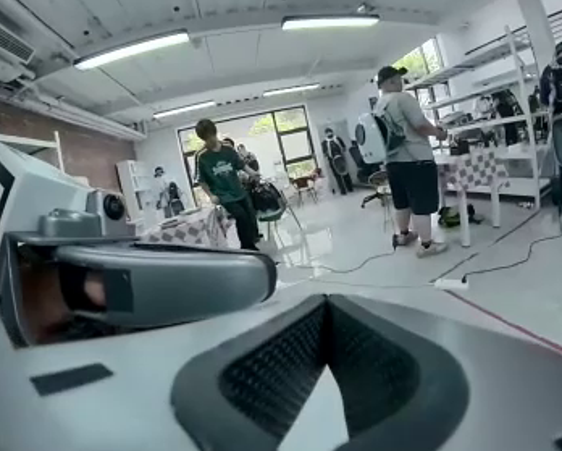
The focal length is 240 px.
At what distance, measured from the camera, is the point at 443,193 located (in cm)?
241.7

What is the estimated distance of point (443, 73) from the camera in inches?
96.67

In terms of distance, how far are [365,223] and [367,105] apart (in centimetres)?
308.5

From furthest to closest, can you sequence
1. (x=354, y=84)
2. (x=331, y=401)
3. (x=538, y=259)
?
(x=354, y=84), (x=538, y=259), (x=331, y=401)

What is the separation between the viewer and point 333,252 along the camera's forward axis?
2.61 m

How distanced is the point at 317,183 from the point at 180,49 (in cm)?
351.5

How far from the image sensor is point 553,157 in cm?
164.7

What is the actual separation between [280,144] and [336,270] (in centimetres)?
333.8

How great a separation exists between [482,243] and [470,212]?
0.66 meters

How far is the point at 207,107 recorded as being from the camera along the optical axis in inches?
176.65

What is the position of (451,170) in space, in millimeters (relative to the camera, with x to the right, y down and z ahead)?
(1335, -393, 1594)

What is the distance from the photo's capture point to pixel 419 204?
68.29 inches

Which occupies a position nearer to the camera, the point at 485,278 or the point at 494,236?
the point at 485,278

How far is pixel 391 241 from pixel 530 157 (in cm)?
173.7

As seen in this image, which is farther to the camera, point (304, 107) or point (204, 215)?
point (304, 107)

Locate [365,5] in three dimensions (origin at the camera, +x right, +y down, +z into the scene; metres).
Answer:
(0.822, -2.337, 1.846)

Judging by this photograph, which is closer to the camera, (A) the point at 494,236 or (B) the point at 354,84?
(A) the point at 494,236

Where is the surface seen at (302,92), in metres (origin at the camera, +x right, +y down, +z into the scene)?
(0.374, -2.702, 4.534)

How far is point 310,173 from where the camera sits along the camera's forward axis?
4954 millimetres

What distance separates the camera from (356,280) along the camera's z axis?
1.96 meters

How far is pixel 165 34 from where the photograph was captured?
1838mm

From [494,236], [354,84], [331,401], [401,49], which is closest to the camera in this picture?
[331,401]

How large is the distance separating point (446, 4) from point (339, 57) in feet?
6.87
